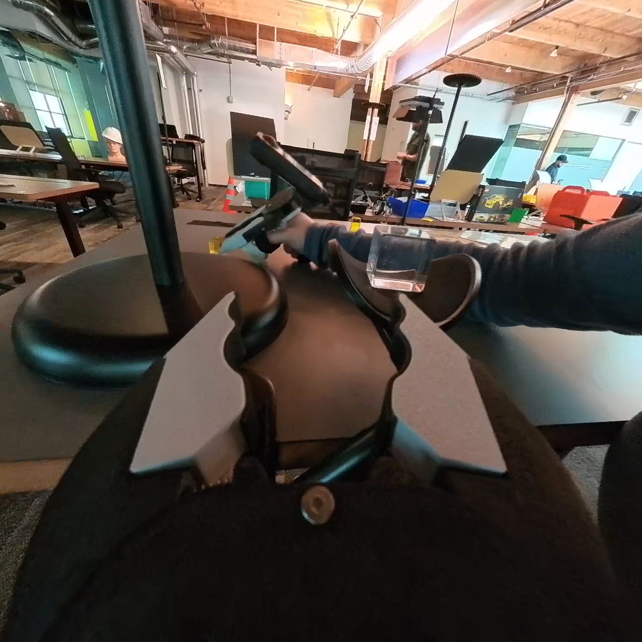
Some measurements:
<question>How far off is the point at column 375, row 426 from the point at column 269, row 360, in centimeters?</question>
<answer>12.8</answer>
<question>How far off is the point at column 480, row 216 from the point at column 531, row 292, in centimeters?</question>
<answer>227.4</answer>
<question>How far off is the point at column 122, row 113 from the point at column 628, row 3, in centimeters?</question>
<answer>703.0</answer>
